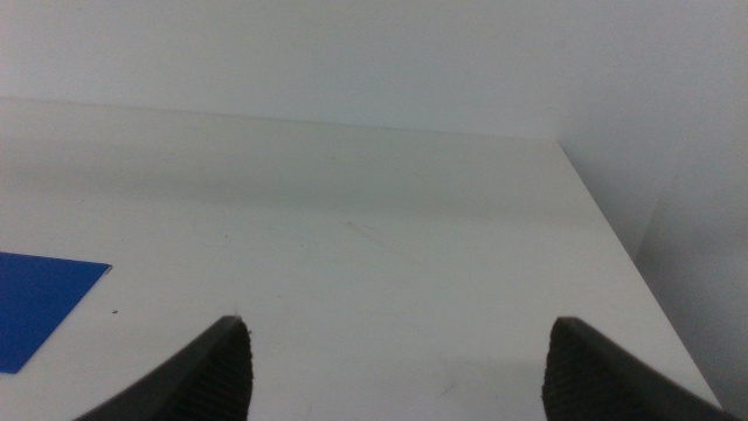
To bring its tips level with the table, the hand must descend 0.147 metres.
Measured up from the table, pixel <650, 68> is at 0.095 metres.
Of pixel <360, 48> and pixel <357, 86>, pixel <357, 86> is lower.
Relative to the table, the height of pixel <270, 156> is 0.000 metres.
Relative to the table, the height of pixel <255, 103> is 0.022 metres.
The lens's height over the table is 0.234 metres.
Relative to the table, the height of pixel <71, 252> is 0.000 metres.
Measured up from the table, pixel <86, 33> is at 0.089 metres.
